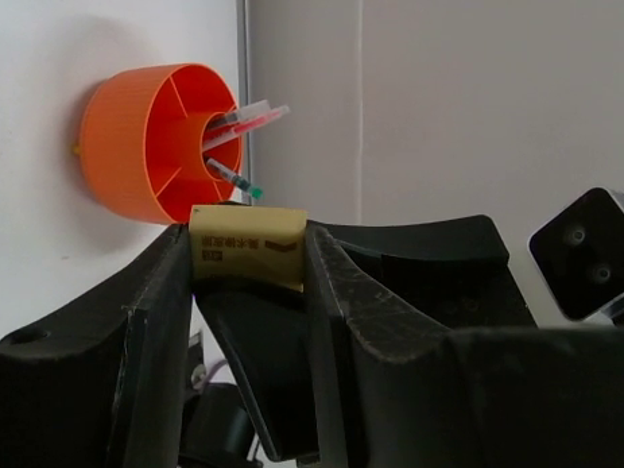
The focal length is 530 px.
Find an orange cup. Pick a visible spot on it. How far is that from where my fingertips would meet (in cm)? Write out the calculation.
Where the fingertips would meet: pixel (251, 235), depth ≈ 14.9 cm
Orange cup: pixel (128, 123), depth ≈ 42.6 cm
Forward = object depth − fingertip depth = 42.6 − 14.9 = 27.7 cm
Right of the fingertips ≈ -11.0 cm
Down from the fingertips ≈ -6.0 cm
Distance = √(forward² + right² + down²) = √(27.7² + (-11.0)² + (-6.0)²) = 30.4 cm
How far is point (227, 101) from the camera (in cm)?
52.5
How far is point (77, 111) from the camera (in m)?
0.47
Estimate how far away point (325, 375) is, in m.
0.10
